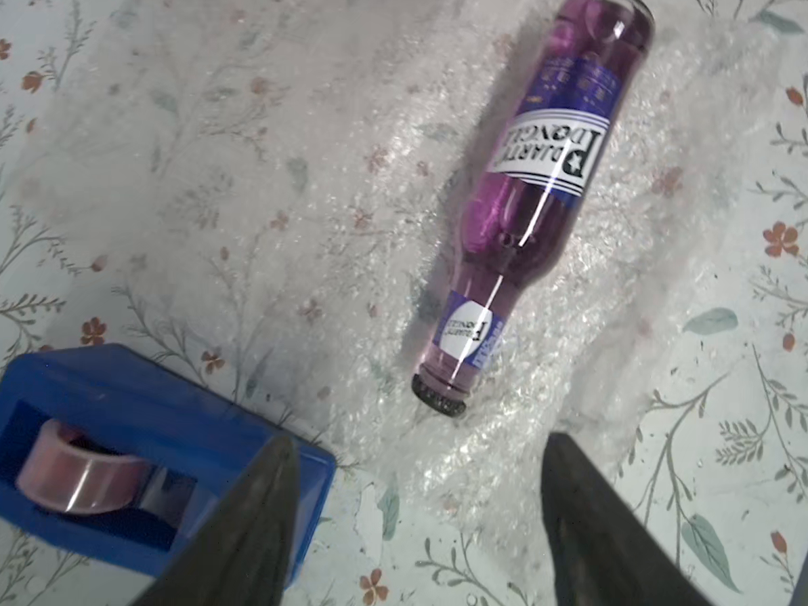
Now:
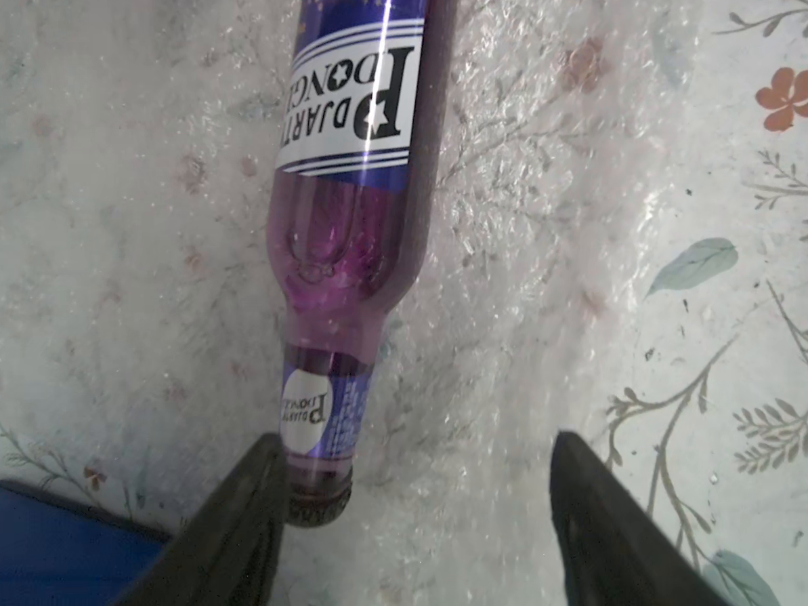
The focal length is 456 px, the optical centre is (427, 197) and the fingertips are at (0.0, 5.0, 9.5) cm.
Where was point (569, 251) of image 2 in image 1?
[636, 290]
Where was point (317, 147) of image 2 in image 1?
[537, 167]
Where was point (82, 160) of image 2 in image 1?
[287, 120]
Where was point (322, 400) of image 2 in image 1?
[483, 326]
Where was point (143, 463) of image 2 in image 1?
[262, 361]
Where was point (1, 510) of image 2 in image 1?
[133, 362]
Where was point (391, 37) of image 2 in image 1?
[593, 124]
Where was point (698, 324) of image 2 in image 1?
[707, 359]
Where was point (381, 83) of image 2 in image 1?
[583, 146]
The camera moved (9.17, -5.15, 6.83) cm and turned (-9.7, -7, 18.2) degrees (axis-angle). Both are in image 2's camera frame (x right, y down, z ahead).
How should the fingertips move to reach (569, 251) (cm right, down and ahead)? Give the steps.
Same point in image 1: (636, 290)
Lens distortion: small
Corrected for the turn = (636, 290) rotated by (9.7, 7, -18.2) degrees = (713, 134)
Parallax in x = 713 - 569 = 144 px
Pixels from centre = 713 - 427 = 286 px
Depth = (focal length * move right - pixels from centre * move ahead) / parallax = (456 * 9.17 - 286 * 6.83) / 144 = (4181.52 - 1953.38) / 144 = 2228.14 / 144 = 15.5 cm
Right of the camera = (x - centre x) * depth / focal length = (569 - 427) * 15.5 / 456 = 4.8 cm
Down from the camera = (y - centre y) * depth / focal length = (251 - 197) * 15.5 / 456 = 1.8 cm
From the fingertips = (right, down, depth) - fingertips = (4.8, 1.8, 15.5) - (0.0, 5.0, 9.5) = (4.8, -3.2, 6.0) cm
Between the fingers? no
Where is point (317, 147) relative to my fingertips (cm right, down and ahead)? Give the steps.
Same point in image 1: (537, 167)
Lens distortion: small
Corrected for the turn = (537, 167) rotated by (9.7, 7, -18.2) degrees = (573, 42)
Parallax in x = 573 - 317 = 256 px
Pixels from centre = 573 - 427 = 146 px
Depth = (focal length * move right - pixels from centre * move ahead) / parallax = (456 * 9.17 - 146 * 6.83) / 256 = (4181.52 - 997.18) / 256 = 3184.34 / 256 = 12.4 cm
Right of the camera = (x - centre x) * depth / focal length = (317 - 427) * 12.4 / 456 = -3.0 cm
Down from the camera = (y - centre y) * depth / focal length = (147 - 197) * 12.4 / 456 = -1.4 cm
From the fingertips = (right, down, depth) - fingertips = (-3.0, -1.4, 12.4) - (0.0, 5.0, 9.5) = (-3.0, -6.4, 2.9) cm
Between the fingers? no
